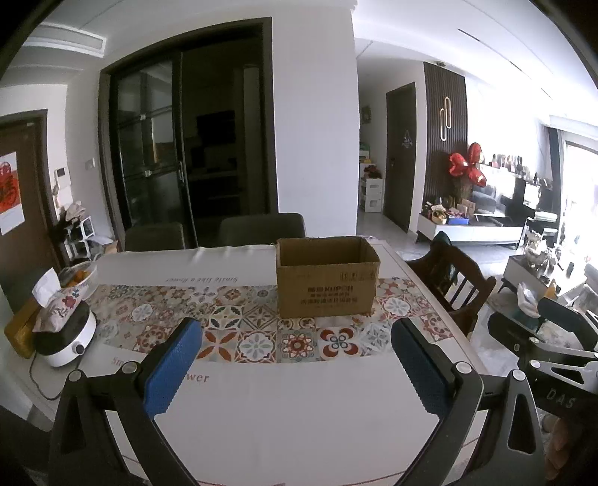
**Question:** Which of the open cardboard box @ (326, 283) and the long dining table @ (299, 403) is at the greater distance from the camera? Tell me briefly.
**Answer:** The open cardboard box, I'd say.

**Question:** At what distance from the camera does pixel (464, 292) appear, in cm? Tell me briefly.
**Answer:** Pixel (464, 292) sits about 74.4 cm away.

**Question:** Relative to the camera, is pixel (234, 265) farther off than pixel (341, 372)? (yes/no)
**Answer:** Yes.

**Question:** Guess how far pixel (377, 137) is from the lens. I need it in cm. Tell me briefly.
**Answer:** Pixel (377, 137) sits about 348.5 cm away.

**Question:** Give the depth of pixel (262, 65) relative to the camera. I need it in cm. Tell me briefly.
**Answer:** About 117.8 cm.

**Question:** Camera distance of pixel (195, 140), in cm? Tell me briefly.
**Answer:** Looks like 153.8 cm.

